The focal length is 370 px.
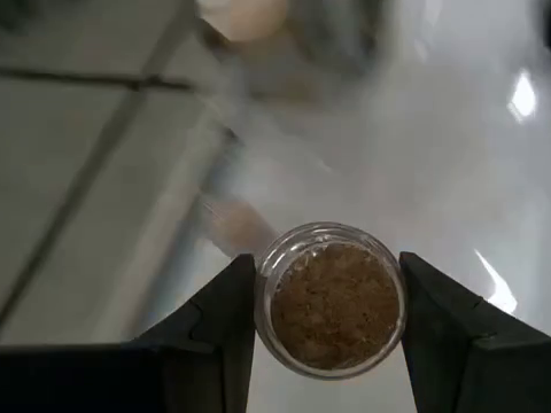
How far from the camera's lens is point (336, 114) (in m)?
0.333

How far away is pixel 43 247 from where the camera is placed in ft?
4.963

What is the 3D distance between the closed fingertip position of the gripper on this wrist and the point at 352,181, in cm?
20.1

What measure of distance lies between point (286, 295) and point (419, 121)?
26.3 centimetres

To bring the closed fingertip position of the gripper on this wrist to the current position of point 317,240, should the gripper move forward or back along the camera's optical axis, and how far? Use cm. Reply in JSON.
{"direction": "back", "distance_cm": 1.8}

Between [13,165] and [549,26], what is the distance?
208.2 cm

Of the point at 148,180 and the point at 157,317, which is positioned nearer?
the point at 157,317

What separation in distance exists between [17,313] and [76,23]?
1.648 metres

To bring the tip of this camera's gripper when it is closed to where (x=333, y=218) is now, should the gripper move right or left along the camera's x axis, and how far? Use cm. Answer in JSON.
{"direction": "right", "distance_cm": 3.2}

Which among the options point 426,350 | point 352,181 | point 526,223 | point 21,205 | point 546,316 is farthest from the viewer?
point 21,205

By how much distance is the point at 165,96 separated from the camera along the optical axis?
5.471 ft

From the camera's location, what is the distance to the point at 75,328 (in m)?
1.306

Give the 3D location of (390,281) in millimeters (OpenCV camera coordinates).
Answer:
(28, 18, 88)

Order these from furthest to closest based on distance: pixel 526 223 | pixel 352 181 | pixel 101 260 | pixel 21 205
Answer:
1. pixel 21 205
2. pixel 101 260
3. pixel 352 181
4. pixel 526 223

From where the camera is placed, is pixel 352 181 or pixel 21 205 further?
pixel 21 205

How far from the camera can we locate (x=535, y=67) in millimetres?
293

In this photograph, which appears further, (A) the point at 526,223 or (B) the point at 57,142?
(B) the point at 57,142

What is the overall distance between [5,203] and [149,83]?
0.840 m

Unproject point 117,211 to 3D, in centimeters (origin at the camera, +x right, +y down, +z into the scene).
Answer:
(-61.4, 2.1, 147.0)

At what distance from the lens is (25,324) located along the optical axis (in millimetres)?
1374

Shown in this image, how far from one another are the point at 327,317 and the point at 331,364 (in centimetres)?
1.1

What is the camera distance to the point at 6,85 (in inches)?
82.62

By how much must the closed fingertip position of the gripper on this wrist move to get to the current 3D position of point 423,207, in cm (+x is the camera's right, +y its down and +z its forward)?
(9.6, -2.0, 16.4)

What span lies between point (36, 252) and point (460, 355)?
5.762 ft

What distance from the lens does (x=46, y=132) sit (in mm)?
1816

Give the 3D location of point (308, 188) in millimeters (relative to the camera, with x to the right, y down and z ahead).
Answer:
(28, -15, 310)

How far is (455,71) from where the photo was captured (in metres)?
0.315
